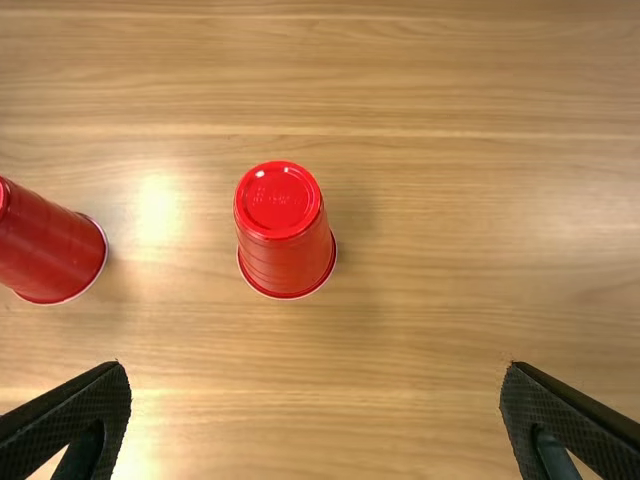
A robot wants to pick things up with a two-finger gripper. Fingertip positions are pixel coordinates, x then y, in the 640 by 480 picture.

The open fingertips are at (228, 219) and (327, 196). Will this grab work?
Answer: Yes

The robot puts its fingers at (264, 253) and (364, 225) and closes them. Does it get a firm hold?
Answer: No

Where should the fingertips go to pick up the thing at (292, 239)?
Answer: [[226, 239], [336, 217]]

